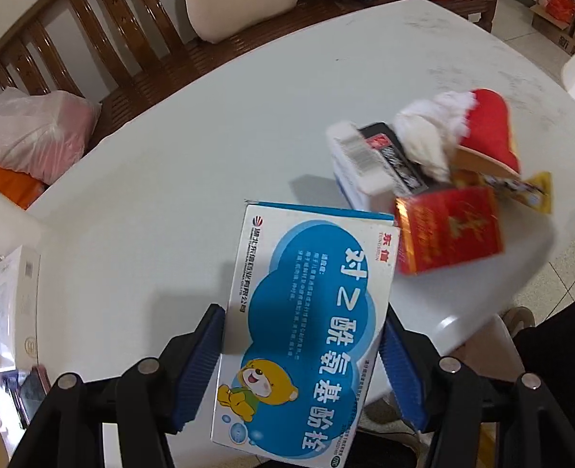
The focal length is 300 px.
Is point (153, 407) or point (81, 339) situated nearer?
point (153, 407)

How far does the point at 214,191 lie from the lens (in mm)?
302

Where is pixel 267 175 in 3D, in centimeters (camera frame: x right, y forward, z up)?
(-2.0, 29.4, 5.9)

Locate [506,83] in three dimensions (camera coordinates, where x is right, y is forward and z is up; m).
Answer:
(0.290, 0.276, 0.201)

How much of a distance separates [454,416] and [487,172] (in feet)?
0.732

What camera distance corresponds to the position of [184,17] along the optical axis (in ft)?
2.928

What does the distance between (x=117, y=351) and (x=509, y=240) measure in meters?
0.392

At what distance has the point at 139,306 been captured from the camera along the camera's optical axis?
0.875 feet

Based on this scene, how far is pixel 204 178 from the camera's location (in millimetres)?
313

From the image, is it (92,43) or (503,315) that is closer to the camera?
(503,315)

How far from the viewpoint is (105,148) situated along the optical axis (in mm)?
400

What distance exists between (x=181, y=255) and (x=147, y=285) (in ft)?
0.161

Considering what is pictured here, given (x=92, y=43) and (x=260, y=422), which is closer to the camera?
(x=260, y=422)

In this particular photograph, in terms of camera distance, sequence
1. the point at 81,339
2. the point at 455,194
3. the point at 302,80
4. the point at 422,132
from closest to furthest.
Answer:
the point at 455,194 < the point at 422,132 < the point at 81,339 < the point at 302,80

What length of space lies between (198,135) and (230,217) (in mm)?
138

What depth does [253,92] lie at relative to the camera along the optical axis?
360 mm

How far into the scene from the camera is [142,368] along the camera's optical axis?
7.3 centimetres

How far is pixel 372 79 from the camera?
32.2cm

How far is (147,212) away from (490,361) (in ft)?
2.100

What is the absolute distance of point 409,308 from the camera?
0.693 ft

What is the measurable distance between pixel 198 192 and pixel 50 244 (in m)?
0.278

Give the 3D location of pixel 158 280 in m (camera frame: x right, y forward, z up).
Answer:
(-0.129, 0.273, -0.046)

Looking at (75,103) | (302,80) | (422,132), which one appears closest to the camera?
(422,132)
